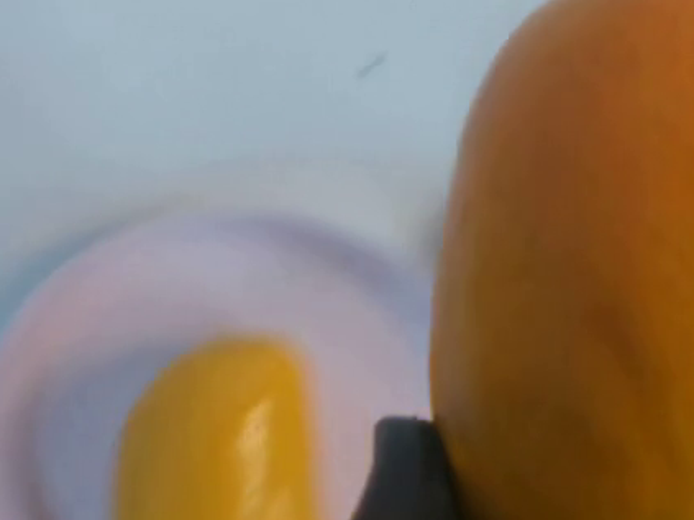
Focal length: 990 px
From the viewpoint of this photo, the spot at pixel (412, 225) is 316 mm away.
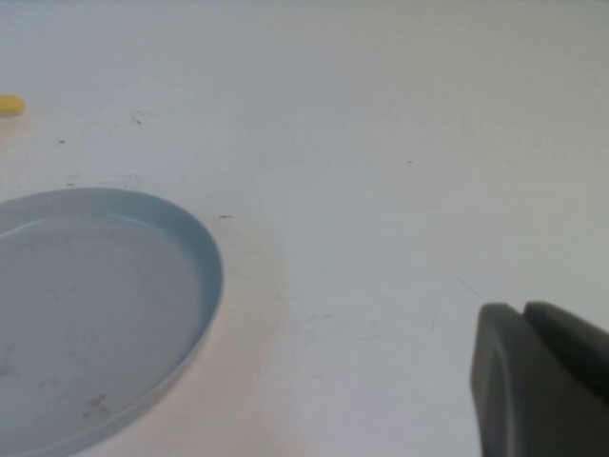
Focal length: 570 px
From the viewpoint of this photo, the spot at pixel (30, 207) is 325 mm away.
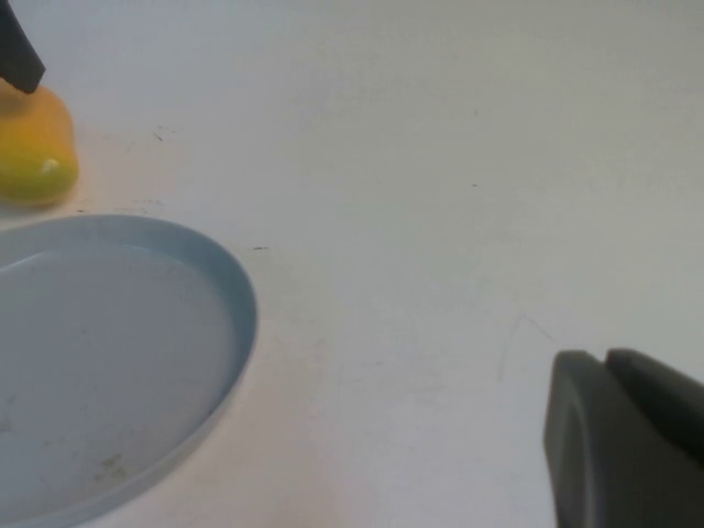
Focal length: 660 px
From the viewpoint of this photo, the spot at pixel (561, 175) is 403 mm away.
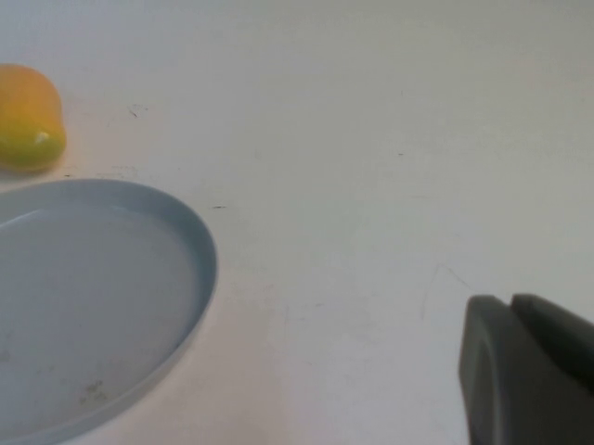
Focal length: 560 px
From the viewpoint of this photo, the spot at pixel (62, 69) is 477 mm away.
